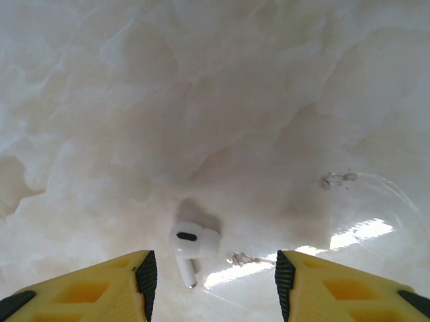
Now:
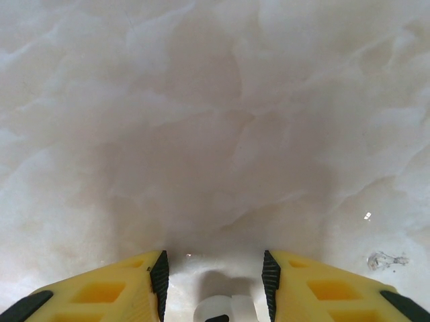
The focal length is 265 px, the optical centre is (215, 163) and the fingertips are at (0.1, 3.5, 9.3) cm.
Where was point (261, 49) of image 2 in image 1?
[184, 34]
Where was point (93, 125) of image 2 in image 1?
[92, 117]
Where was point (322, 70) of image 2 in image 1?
[229, 35]
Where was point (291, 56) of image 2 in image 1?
[204, 32]
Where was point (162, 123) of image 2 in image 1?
[132, 104]
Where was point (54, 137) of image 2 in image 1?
[72, 131]
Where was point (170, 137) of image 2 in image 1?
[140, 113]
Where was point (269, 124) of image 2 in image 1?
[203, 85]
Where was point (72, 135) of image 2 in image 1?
[81, 126]
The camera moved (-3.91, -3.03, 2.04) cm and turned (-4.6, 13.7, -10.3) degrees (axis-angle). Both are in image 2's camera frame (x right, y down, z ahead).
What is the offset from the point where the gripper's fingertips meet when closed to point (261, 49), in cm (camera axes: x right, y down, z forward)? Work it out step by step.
Match in image 1: (184, 34)
Lens distortion: small
With the camera's turn undone = (184, 34) rotated by (4.6, -13.7, 10.3) degrees = (143, -11)
Disparity in x = 143 - 261 = -118 px
Pixels from centre = 143 - 215 = -72 px
Depth = (focal length · move right - pixels from centre · move ahead) / disparity = (265 · (-3.91) - (-72) · 2.04) / (-118) = (-1036.15 - (-146.88)) / (-118) = -889.27 / (-118) = 7.5 cm
Right of the camera = (x - centre x) · depth / focal length = (261 - 215) · 7.5 / 265 = 1.3 cm
Down from the camera = (y - centre y) · depth / focal length = (49 - 163) · 7.5 / 265 = -3.2 cm
Offset = (right, down, depth) - fingertips = (1.3, -3.2, 7.5) - (0.1, 3.5, 9.3) = (1.2, -6.7, -1.8) cm
Is that point where the fingertips would close? no
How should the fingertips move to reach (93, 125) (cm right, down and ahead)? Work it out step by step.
Match in image 1: (92, 117)
Lens distortion: small
With the camera's turn undone = (92, 117) rotated by (4.6, -13.7, 10.3) degrees = (15, 54)
Disparity in x = 15 - 93 = -78 px
Pixels from centre = 15 - 215 = -200 px
Depth = (focal length · move right - pixels from centre · move ahead) / disparity = (265 · (-3.91) - (-200) · 2.04) / (-78) = (-1036.15 - (-408)) / (-78) = -628.15 / (-78) = 8.1 cm
Right of the camera = (x - centre x) · depth / focal length = (93 - 215) · 8.1 / 265 = -3.7 cm
Down from the camera = (y - centre y) · depth / focal length = (125 - 163) · 8.1 / 265 = -1.2 cm
Offset = (right, down, depth) - fingertips = (-3.7, -1.2, 8.1) - (0.1, 3.5, 9.3) = (-3.8, -4.7, -1.2) cm
Is that point where the fingertips would close? no
